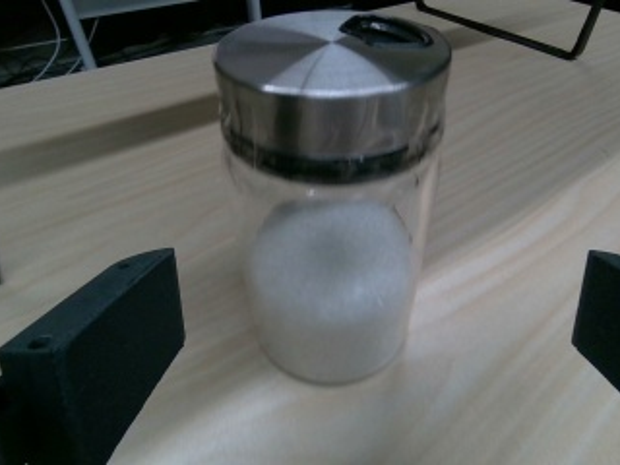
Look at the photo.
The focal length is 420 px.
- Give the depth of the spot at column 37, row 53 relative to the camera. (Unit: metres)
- 1.864 metres, roughly.
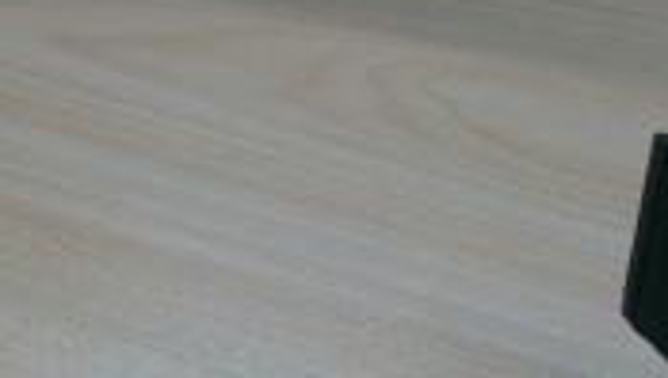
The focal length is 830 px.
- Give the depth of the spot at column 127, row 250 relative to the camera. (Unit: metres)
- 0.190 metres, roughly.
